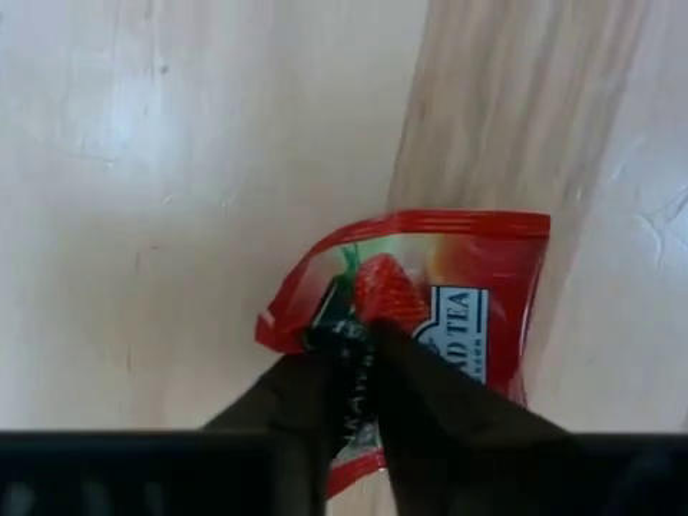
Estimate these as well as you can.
camera depth of pixel [320, 164]: 98 mm
depth at the red tea sachet at [460, 310]: 95 mm
the red tea sachet at [460, 310] / pixel [99, 134] distance: 81 mm
pixel [568, 80] camera depth: 101 mm
distance camera to pixel [155, 304]: 100 mm
range to pixel [99, 134]: 90 mm
